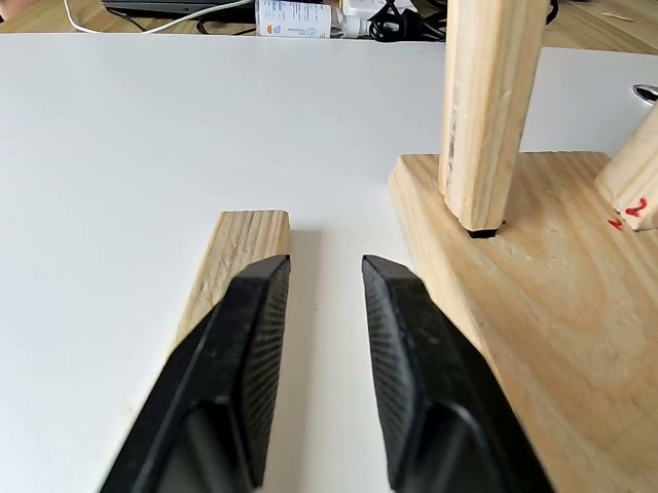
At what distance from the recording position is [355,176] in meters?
0.23

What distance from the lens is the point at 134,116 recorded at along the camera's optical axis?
0.26 m

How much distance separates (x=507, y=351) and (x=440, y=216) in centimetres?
7.3

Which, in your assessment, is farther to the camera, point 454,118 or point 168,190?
point 168,190

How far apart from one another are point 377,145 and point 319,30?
0.21 meters

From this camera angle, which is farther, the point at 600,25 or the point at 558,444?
the point at 600,25

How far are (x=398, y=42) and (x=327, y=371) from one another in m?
0.41

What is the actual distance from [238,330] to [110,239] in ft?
0.53

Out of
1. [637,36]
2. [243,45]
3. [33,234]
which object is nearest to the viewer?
[33,234]

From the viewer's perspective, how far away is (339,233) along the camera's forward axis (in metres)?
0.19

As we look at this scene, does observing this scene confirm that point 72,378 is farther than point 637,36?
No

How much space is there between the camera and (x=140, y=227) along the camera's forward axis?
0.19 m

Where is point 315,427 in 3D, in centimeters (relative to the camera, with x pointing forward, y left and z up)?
(12.5, 0.5, -7.0)

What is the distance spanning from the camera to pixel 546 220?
16.7cm

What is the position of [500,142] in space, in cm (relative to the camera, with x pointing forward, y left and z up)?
(12.6, -7.0, 4.5)

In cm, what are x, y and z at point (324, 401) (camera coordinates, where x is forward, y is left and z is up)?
(13.2, 0.1, -6.2)

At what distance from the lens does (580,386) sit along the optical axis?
0.376 feet

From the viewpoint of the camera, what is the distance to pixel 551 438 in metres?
0.10

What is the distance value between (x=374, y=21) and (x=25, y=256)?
42.3 centimetres

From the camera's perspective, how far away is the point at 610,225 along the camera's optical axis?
0.544ft

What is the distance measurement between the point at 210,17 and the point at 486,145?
17.82 inches

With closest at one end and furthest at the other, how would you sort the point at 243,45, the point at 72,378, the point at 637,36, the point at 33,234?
the point at 72,378, the point at 33,234, the point at 243,45, the point at 637,36

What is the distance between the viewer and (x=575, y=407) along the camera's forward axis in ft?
0.36
